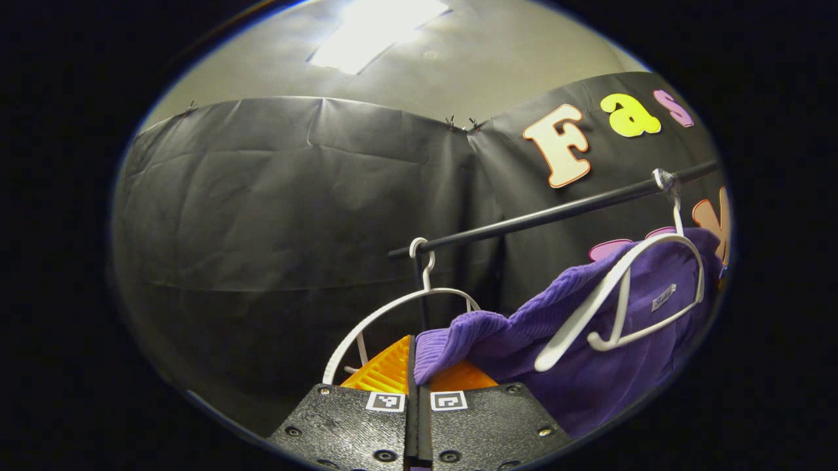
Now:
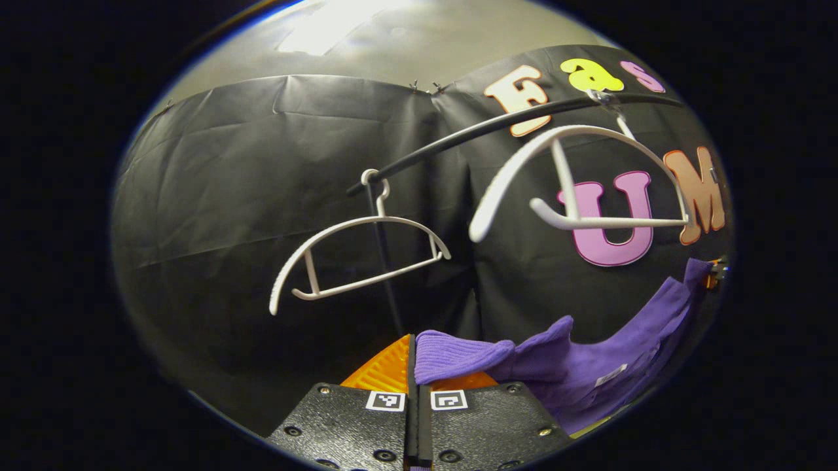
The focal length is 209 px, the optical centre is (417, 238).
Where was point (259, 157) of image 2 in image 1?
[292, 198]
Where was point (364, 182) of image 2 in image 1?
[412, 252]
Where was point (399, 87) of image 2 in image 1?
[436, 123]
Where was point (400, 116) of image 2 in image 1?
[438, 158]
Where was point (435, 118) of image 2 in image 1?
[472, 161]
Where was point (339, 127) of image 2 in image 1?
[377, 168]
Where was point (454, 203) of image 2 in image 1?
[487, 258]
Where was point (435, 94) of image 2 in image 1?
[470, 131]
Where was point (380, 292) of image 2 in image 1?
hidden
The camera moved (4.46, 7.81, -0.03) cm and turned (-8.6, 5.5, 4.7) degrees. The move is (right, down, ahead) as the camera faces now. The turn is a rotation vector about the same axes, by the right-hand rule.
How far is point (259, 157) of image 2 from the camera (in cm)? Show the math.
Match in image 1: (292, 198)
Lens distortion: too large to triangulate
Estimated depth: about 33.2 cm
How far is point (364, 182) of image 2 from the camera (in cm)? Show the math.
Match in image 1: (412, 252)
Lens distortion: too large to triangulate
Estimated depth: about 30.9 cm
